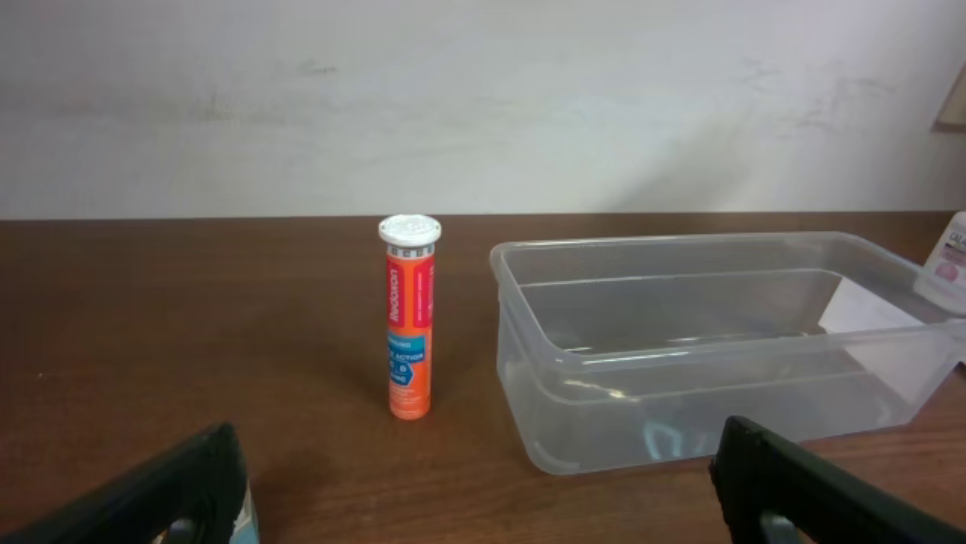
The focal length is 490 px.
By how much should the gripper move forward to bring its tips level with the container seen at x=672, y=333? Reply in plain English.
About 28 cm, forward only.
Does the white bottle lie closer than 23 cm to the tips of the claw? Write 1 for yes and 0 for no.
0
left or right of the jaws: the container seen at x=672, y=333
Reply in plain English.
Right, as far as I can tell.
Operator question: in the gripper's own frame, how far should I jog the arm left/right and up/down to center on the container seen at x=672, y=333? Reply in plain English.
Move the gripper 16 cm right and 16 cm down.
